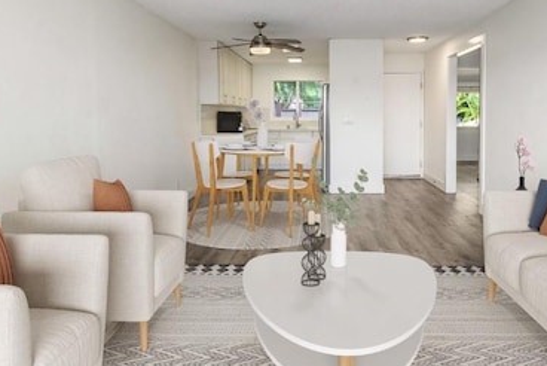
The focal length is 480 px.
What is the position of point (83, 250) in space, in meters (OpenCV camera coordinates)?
(-0.72, 0.26, 1.94)

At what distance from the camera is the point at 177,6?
509cm

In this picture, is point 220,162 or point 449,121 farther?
point 449,121

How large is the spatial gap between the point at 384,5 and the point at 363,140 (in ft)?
8.68

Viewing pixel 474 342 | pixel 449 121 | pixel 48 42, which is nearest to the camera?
pixel 474 342

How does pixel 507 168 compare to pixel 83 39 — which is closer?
pixel 83 39

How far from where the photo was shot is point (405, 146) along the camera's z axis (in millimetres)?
8748

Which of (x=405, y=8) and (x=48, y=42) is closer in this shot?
(x=48, y=42)

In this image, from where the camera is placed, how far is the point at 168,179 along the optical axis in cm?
633

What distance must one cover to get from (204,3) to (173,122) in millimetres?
1906

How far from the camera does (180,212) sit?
117 inches

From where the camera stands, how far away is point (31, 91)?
3.35 metres

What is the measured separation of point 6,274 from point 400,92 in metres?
7.82

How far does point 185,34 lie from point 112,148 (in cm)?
276

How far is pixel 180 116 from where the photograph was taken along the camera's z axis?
6706 millimetres

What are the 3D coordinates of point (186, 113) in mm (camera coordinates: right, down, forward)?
(-1224, -1001, 6991)

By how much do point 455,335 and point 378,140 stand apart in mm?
4822

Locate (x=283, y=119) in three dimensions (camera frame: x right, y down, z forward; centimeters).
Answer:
(24, -139, 1045)

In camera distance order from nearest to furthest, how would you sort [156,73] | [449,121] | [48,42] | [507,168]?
[48,42]
[507,168]
[156,73]
[449,121]

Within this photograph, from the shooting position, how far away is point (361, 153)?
23.3ft

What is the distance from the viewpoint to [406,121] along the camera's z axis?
28.5 ft

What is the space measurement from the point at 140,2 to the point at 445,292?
405cm

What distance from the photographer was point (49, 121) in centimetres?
357
